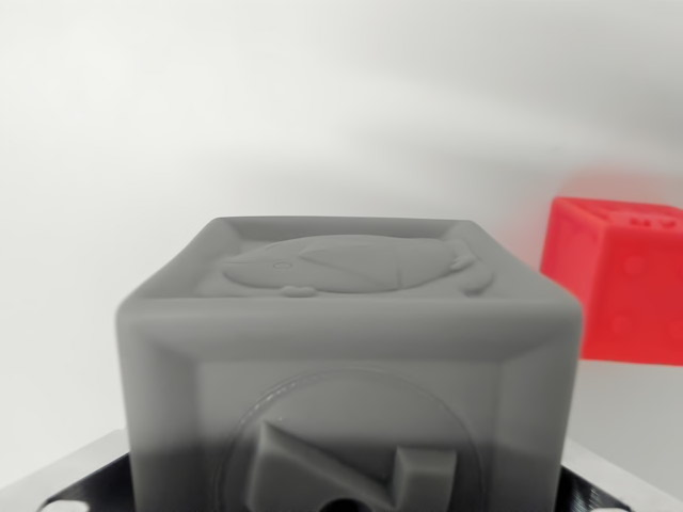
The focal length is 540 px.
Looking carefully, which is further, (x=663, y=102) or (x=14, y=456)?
(x=14, y=456)

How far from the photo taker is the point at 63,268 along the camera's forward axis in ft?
0.84

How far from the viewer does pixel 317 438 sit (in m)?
0.08

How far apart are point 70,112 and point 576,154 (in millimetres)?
221

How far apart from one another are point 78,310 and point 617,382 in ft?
0.87

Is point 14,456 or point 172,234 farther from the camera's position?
point 14,456

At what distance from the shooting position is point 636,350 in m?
0.21

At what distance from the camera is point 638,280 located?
0.20 m

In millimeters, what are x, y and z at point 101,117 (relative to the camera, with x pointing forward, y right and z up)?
(236, -108, 61)

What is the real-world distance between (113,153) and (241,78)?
0.07 meters

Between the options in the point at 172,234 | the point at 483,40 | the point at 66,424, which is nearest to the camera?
the point at 483,40

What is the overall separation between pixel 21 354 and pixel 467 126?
239mm

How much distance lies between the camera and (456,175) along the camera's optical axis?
0.24m

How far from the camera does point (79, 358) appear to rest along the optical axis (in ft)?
0.88

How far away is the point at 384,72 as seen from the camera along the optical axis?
0.753 ft

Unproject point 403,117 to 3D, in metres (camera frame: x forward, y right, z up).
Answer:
(0.234, 0.023, 0.061)

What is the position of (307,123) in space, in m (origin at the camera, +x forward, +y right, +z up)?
(0.236, -0.018, 0.059)

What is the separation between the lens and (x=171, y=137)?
238mm

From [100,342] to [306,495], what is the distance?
0.22 m

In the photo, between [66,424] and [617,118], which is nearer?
[617,118]

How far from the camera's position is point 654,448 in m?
0.28

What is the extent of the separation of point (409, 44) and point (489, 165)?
0.06 m

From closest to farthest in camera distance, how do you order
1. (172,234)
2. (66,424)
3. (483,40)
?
1. (483,40)
2. (172,234)
3. (66,424)
